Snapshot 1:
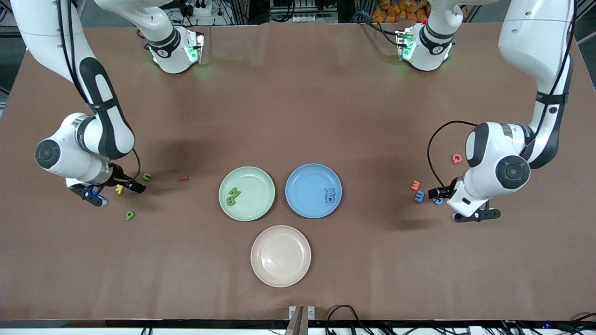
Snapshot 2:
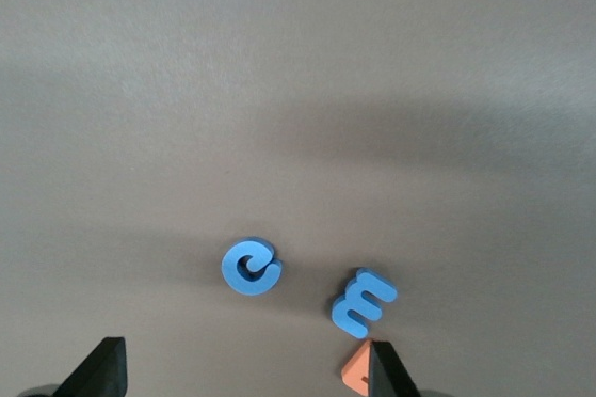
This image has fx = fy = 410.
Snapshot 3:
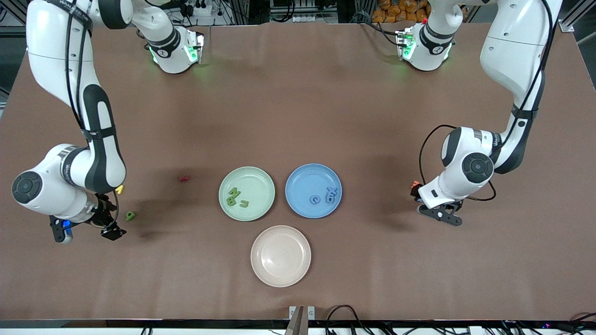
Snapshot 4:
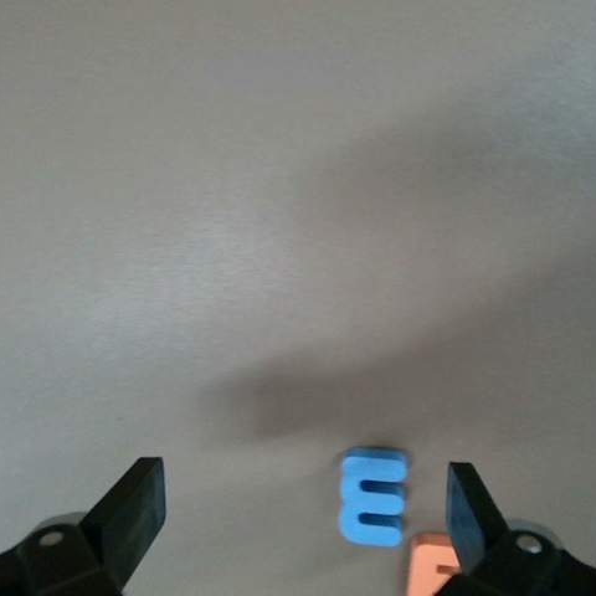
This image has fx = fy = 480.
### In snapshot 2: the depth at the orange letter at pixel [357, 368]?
Roughly 0.240 meters

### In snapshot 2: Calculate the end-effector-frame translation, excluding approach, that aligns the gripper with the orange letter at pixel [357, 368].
0.059 meters right, 0.040 meters down

